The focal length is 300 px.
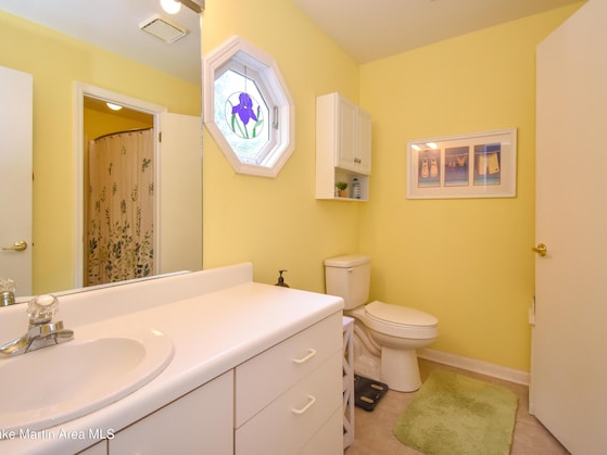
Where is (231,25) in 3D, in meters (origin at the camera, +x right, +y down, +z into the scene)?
(-0.35, -0.99, 1.48)

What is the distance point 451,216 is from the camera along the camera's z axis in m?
2.38

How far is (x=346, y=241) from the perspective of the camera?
256 centimetres

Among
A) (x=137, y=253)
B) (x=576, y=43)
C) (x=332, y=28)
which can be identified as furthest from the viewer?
(x=332, y=28)

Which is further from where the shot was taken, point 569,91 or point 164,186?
point 569,91

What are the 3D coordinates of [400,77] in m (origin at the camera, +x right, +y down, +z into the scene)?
(0.79, -1.24, 2.54)

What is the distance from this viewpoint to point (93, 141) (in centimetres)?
98

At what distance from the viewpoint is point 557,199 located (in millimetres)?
1577

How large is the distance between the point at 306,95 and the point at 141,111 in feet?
3.79

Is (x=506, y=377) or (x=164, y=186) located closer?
(x=164, y=186)

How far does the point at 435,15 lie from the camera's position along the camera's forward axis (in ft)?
6.76

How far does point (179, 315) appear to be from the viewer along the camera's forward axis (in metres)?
1.02

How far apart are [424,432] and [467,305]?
105cm

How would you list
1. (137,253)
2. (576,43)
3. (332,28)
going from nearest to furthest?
1. (137,253)
2. (576,43)
3. (332,28)

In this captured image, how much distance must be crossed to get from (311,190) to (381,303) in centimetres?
101

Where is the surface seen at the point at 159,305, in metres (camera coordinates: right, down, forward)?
(-0.54, 0.29, 1.12)

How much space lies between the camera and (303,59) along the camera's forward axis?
199 centimetres

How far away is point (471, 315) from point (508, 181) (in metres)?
1.01

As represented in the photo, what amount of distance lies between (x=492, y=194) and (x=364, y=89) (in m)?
1.37

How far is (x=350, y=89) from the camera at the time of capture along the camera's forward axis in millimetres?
2566

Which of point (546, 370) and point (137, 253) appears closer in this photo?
point (137, 253)

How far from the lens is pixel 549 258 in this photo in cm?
163

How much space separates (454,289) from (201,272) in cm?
196
